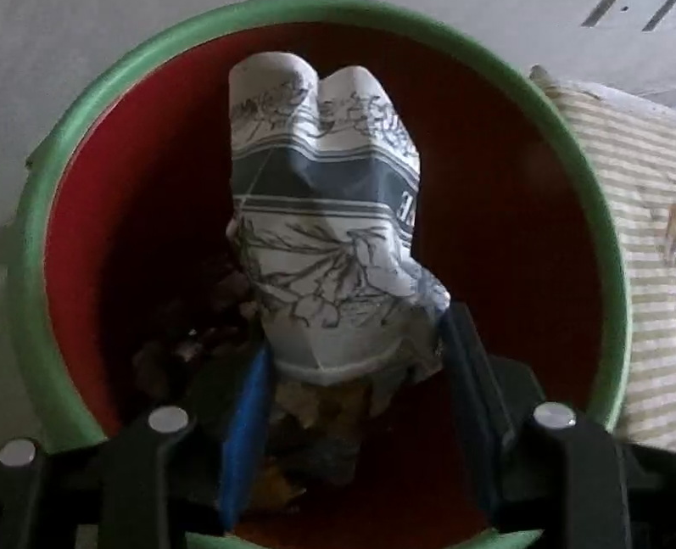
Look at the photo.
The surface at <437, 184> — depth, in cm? 29.6
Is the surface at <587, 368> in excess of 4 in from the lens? Yep
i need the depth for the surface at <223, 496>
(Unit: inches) 2.9
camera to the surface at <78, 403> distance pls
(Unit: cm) 12.8
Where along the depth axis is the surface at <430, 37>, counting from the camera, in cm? 22.7
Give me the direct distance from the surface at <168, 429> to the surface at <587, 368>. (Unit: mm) 179
